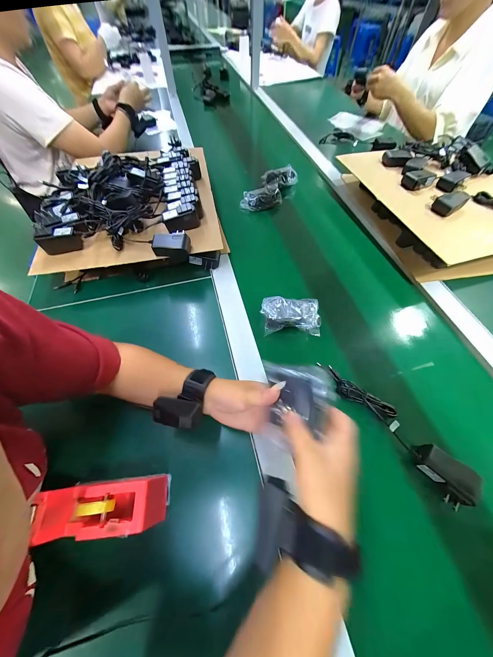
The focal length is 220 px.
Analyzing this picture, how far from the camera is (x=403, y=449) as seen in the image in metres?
0.36

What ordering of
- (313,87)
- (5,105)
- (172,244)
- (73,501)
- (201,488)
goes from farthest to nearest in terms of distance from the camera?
(313,87) > (5,105) > (201,488) > (172,244) > (73,501)

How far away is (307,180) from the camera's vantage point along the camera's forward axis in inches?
40.72

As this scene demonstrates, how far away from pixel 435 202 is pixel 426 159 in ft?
0.74

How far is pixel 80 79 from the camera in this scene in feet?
4.51

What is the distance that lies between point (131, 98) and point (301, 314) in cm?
110.1

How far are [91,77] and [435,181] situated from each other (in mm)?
2010

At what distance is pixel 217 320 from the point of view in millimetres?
543

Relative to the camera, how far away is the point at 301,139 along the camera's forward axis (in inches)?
36.83

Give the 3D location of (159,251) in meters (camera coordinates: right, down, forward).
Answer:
(-0.176, -0.156, 0.451)

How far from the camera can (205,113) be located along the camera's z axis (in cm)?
127.2

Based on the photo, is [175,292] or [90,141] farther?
[90,141]

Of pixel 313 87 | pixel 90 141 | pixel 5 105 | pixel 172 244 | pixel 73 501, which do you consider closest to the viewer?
pixel 73 501

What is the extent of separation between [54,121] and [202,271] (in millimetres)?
644

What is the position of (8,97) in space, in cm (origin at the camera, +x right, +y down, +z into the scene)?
(-60.9, -59.2, 57.3)

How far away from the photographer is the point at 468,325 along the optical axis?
1.457 feet

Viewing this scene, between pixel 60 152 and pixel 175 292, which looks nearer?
pixel 175 292

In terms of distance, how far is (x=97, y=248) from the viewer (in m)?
0.48

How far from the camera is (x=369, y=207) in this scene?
0.67 metres

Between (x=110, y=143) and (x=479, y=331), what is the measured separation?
49.33 inches

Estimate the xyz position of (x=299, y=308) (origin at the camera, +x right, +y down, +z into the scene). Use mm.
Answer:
(105, -40, 445)

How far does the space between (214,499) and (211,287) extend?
0.46m

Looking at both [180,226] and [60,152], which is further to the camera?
[60,152]
